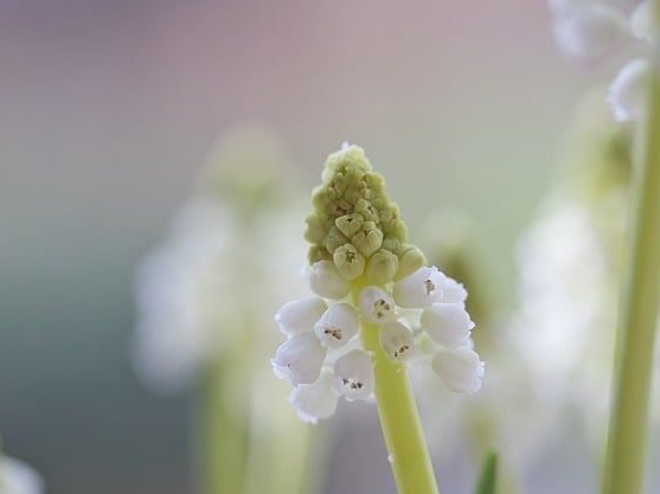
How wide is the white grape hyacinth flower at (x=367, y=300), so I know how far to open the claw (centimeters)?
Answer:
Approximately 2.3 centimeters.
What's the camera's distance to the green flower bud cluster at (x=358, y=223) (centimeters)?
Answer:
Depth: 16.1 centimeters.
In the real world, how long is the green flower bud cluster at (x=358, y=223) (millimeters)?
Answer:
Best guess, 12 millimeters.
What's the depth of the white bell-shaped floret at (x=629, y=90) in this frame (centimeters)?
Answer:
Looks like 17.5 centimeters.
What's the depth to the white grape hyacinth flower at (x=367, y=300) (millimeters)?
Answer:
I'd estimate 160 millimeters.
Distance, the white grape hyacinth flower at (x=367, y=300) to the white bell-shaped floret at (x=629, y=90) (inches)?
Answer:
1.4 inches or so.
